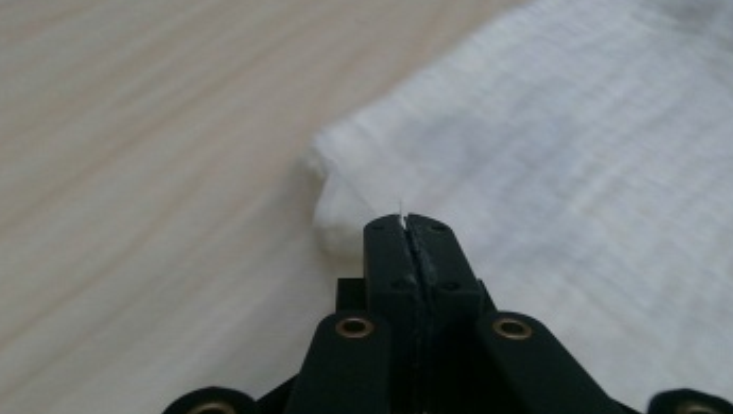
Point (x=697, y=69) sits 19.8 cm from the camera.
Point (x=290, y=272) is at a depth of 14.3 cm.
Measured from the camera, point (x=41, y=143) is 16.7 cm away.
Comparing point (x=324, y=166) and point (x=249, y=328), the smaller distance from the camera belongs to point (x=249, y=328).
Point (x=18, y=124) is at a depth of 17.2 cm.
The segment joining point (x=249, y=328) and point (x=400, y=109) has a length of 9.9 cm.
